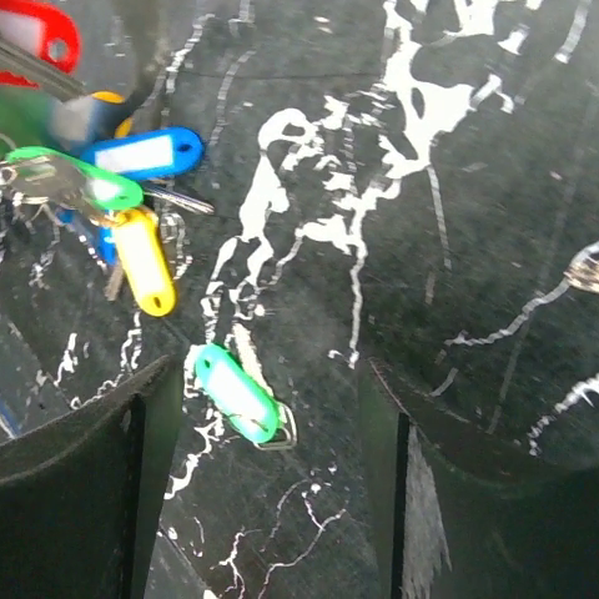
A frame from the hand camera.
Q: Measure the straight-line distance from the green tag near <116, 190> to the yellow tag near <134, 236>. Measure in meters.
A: 0.022 m
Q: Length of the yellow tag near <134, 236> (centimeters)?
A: 4.8 cm
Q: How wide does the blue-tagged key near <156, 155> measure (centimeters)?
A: 1.7 cm
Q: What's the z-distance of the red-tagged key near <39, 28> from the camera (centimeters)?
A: 19.9 cm
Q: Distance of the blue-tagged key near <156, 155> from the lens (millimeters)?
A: 208 mm
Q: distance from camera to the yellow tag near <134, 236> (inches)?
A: 9.1 in
